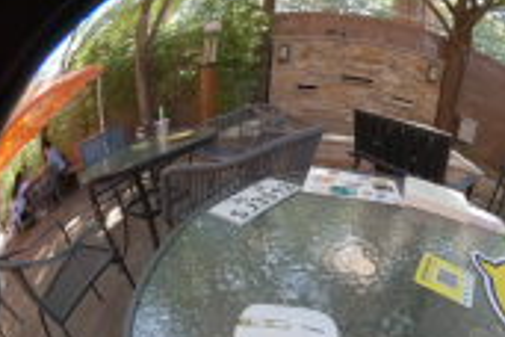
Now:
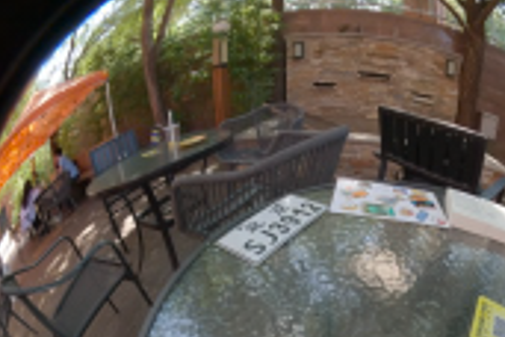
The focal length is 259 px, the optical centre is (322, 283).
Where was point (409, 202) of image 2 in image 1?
[370, 186]
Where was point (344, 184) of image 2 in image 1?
[315, 172]
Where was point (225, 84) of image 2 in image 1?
[212, 83]
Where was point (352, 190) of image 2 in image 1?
[322, 176]
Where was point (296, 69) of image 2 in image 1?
[281, 71]
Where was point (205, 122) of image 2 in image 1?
[188, 121]
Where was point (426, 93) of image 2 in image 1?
[406, 97]
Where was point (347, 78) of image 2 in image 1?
[329, 81]
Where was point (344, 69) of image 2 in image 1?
[326, 72]
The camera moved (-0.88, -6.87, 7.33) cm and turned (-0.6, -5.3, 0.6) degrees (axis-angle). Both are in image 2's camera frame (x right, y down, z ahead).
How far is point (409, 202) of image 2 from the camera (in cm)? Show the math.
Match in image 1: (370, 186)
Lens distortion: too large to triangulate
Depth by eye ≈ 45.5 cm
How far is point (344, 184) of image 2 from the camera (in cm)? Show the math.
Match in image 1: (315, 172)
Lens distortion: too large to triangulate
Depth by eye ≈ 49.5 cm
